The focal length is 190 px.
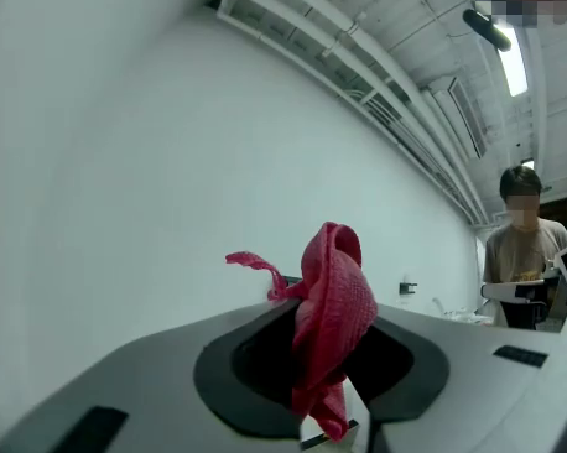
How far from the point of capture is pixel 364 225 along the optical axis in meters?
1.185

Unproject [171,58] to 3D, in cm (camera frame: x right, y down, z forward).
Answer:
(-62.2, -82.7, 69.6)

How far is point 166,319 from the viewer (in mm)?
634

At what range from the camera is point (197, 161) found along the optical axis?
75.1cm

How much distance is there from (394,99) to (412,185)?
37.85 inches

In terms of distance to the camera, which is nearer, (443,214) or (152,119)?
(152,119)

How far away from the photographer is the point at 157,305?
629 mm

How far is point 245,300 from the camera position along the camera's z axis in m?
0.781

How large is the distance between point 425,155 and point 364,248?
1577mm

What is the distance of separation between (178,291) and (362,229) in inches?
41.90

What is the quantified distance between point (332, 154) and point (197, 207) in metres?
0.866

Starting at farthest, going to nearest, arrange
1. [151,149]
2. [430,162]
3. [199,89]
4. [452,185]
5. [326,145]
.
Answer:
[452,185] > [430,162] > [326,145] > [199,89] > [151,149]

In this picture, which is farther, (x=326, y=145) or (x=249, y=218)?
(x=326, y=145)

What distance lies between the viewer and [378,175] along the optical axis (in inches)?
53.55

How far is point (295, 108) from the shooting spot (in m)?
1.035

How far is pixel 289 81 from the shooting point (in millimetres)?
1040

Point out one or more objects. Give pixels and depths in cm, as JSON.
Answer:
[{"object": "cloth", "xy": [334, 310], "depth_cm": 7.9}]

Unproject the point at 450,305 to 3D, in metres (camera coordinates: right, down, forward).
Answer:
(2.184, 1.151, 1.850)
